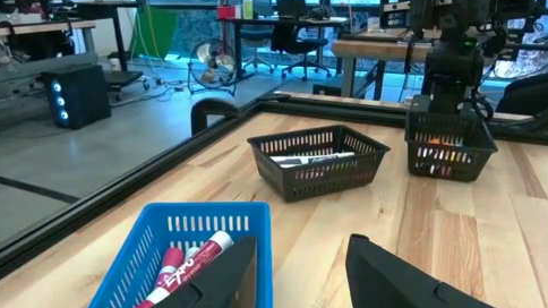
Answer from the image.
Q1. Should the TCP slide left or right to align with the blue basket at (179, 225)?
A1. Left, that's it.

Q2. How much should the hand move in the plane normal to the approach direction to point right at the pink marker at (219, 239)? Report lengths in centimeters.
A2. The sideways and vertical offset from the gripper's axis to the pink marker at (219, 239) is 5.5 cm to the left and 9.2 cm down.

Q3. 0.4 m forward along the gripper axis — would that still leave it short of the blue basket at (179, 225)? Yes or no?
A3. No.

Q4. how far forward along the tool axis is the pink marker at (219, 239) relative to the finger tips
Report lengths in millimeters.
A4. Approx. 186 mm.

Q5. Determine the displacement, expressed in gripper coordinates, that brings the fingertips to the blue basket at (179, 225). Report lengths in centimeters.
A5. In the gripper's frame, the offset from the fingertips to the blue basket at (179, 225) is 9.4 cm to the left, 8.9 cm down and 20.5 cm forward.

